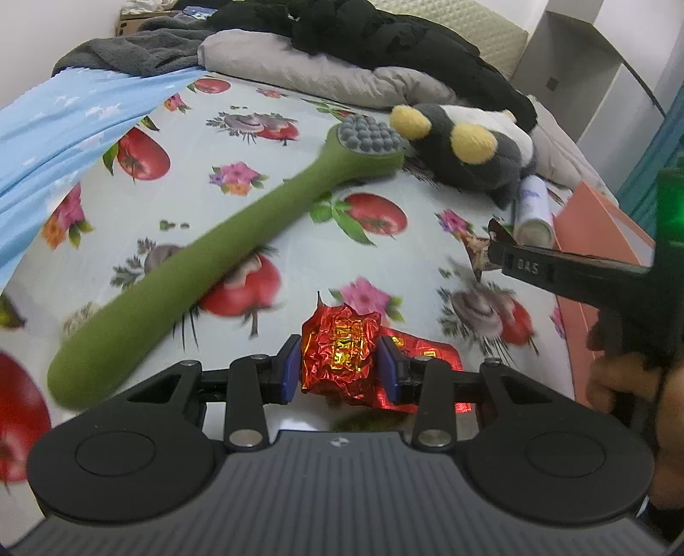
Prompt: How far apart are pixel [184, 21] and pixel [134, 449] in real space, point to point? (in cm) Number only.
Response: 105.5

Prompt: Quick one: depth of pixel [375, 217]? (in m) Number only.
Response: 0.325

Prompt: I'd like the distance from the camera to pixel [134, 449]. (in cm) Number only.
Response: 4.6

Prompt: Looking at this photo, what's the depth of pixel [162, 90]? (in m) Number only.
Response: 0.398

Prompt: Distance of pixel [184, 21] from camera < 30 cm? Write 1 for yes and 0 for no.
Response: 0

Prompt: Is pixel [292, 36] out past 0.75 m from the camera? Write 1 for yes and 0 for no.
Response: 0

